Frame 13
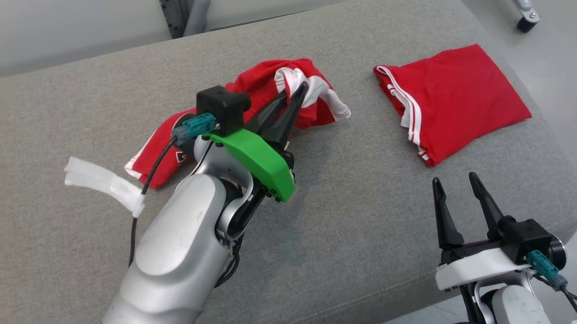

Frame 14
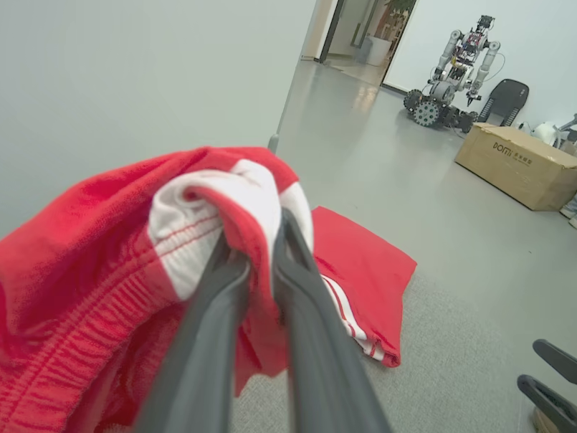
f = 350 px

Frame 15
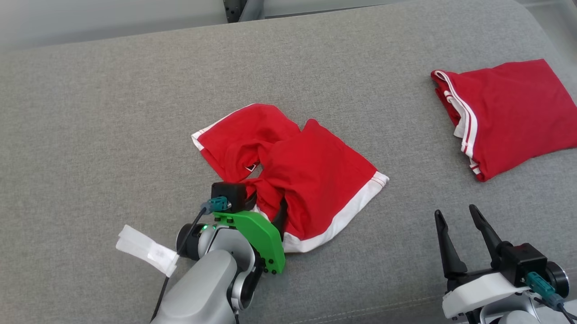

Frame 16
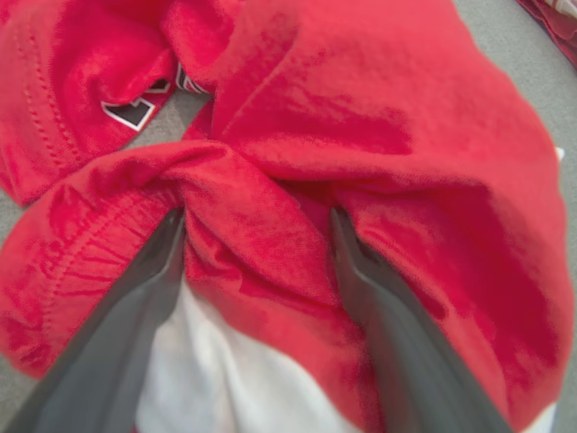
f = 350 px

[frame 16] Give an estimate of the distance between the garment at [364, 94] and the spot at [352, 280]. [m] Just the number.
0.04
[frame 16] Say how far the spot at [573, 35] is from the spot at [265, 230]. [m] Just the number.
0.32
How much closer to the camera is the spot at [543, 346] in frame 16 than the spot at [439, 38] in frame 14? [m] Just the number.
3.18
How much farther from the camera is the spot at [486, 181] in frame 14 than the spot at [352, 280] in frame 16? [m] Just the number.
2.07
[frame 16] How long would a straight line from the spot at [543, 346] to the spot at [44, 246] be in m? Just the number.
0.12
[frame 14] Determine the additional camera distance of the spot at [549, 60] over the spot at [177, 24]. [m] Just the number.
2.25
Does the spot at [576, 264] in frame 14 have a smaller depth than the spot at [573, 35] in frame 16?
No.
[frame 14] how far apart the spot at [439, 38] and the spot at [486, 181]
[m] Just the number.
1.85
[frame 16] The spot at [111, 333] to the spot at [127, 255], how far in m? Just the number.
0.03
